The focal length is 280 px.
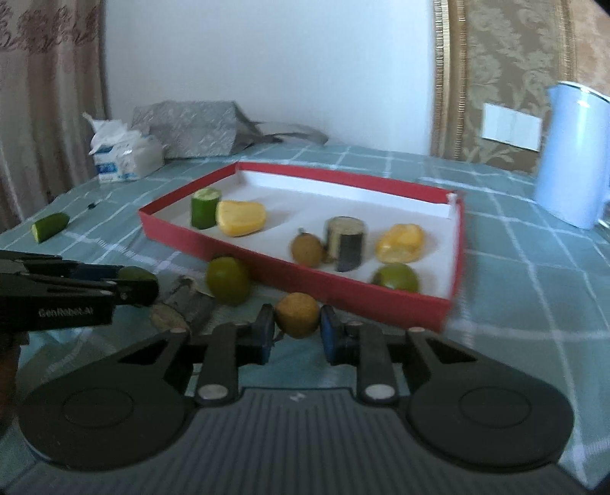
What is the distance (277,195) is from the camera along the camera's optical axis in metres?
0.378

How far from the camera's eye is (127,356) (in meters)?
0.067

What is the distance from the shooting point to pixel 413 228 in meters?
0.236

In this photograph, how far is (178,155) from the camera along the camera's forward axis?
569 millimetres

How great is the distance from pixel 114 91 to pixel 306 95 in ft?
2.826

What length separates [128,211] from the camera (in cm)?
36.8

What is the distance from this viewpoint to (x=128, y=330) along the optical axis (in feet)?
0.600

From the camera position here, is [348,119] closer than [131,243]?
No

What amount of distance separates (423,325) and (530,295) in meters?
0.132

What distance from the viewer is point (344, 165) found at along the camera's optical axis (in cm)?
49.2

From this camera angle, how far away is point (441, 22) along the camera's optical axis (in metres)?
0.443

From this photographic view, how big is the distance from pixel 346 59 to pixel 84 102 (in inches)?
41.28

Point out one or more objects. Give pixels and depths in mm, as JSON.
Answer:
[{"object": "small round brown-orange fruit", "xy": [297, 313], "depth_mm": 126}, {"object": "red tray", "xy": [343, 291], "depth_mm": 186}]

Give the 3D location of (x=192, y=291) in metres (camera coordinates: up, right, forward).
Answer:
(-0.033, -0.069, 0.179)

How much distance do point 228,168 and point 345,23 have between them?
56.8cm

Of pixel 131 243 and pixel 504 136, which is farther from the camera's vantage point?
pixel 504 136

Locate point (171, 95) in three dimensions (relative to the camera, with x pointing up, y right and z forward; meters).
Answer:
(0.525, -0.447, 0.856)

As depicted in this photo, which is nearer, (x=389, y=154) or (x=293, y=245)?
(x=293, y=245)
